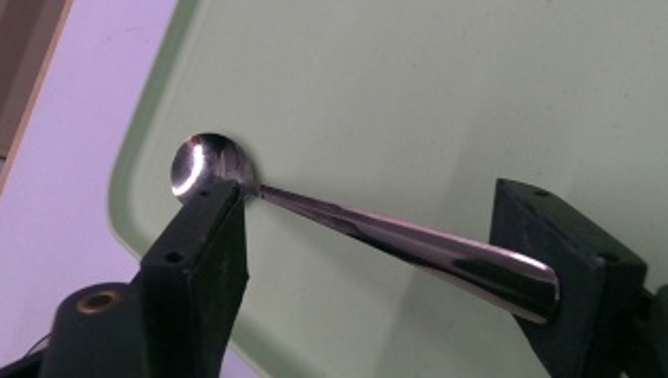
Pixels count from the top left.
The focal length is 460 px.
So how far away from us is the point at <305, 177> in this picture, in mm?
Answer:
173 mm.
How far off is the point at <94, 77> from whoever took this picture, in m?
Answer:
0.312 m.
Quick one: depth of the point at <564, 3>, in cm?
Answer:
12.9 cm.
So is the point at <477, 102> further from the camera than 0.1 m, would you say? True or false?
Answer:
True.
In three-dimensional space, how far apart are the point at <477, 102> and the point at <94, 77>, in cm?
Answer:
27.7 cm.
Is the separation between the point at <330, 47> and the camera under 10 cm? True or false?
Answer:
False.
